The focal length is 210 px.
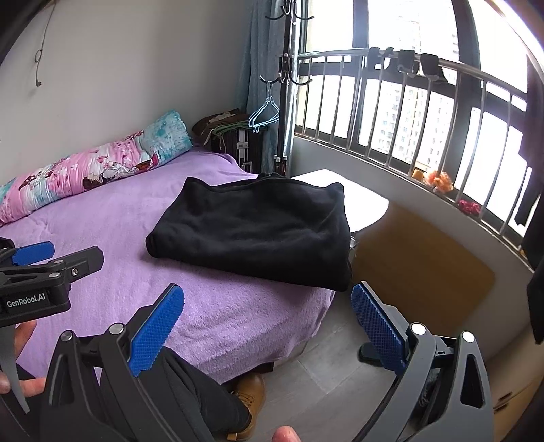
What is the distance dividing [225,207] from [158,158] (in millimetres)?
768

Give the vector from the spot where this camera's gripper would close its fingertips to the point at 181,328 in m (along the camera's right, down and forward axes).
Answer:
(-0.170, 0.160, 0.223)

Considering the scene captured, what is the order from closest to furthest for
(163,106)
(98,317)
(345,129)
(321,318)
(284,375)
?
(98,317), (321,318), (284,375), (345,129), (163,106)

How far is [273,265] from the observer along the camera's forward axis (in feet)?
1.416

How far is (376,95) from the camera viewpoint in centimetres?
77.4

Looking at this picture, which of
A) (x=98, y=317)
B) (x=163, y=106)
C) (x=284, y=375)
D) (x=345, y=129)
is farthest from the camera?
(x=163, y=106)

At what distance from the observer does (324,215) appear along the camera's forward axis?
498 mm

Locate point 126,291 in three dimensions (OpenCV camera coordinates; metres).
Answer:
(-0.333, 0.149, 0.401)

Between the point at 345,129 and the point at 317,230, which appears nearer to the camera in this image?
the point at 317,230

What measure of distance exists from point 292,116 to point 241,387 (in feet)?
4.313

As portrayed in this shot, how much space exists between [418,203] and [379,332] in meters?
0.866

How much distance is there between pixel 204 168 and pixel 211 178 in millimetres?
144

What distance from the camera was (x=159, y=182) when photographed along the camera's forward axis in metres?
0.909

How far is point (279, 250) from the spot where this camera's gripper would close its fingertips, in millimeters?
319

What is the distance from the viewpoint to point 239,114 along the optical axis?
4.145ft

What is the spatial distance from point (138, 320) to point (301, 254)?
0.379 m

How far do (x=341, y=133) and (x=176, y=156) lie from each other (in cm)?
97.3

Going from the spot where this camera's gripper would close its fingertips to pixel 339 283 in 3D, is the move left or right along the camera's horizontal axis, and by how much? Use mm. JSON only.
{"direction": "right", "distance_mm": 150}

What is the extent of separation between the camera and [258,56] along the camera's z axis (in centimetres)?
103.3

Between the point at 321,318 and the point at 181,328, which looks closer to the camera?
the point at 181,328

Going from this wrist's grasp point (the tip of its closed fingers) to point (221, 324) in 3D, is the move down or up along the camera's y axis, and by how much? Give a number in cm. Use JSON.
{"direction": "down", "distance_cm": 15.9}

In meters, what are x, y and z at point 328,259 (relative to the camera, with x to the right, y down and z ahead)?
(0.124, 0.066, 0.419)

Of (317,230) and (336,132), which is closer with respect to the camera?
(317,230)

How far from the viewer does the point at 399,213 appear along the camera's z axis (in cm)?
78.5

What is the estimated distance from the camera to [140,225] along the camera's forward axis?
24.38 inches

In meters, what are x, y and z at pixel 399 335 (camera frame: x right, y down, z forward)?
(0.055, 0.045, 0.067)

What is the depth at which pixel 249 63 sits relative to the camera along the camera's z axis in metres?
1.214
